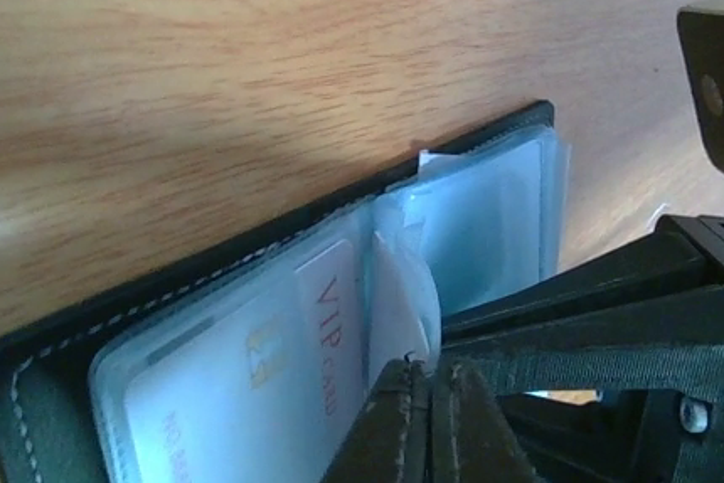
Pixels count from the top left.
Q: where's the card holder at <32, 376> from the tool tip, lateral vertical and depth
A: Looks like 54 millimetres left, 6 millimetres up and 4 millimetres back.
